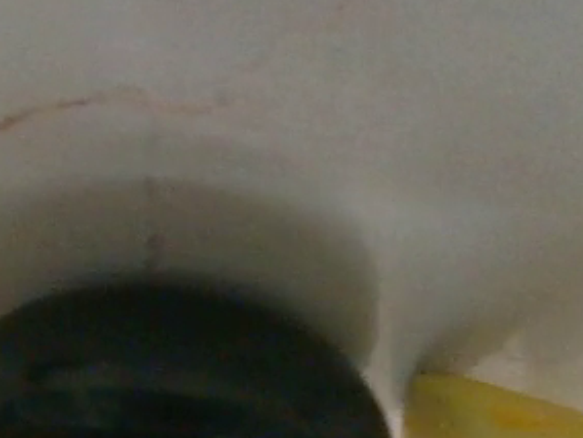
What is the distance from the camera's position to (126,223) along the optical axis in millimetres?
76

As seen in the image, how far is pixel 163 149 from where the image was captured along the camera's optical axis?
69mm

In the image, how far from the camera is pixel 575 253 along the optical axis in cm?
7.9

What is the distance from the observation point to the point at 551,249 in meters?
0.079

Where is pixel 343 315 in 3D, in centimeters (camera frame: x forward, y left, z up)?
(8.6, -0.5, -1.0)

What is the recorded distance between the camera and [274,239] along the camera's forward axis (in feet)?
0.254

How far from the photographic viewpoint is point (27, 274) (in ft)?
0.267

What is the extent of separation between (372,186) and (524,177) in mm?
13

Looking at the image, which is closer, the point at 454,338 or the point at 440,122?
the point at 440,122

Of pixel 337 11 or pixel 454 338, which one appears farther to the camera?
pixel 454 338

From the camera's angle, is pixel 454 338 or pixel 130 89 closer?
pixel 130 89

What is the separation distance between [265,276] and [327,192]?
0.043ft

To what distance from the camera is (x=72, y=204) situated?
2.90 inches

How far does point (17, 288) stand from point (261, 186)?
0.099ft

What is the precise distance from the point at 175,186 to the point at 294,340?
0.020 meters

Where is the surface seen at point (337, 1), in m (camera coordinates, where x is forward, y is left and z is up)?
(0.058, -0.003, 0.016)

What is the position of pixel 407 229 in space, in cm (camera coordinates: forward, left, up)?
(7.7, -1.0, -0.1)

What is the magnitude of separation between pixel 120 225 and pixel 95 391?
0.050ft

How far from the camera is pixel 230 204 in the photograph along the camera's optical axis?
0.242 feet

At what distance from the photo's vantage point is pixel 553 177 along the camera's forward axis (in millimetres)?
72
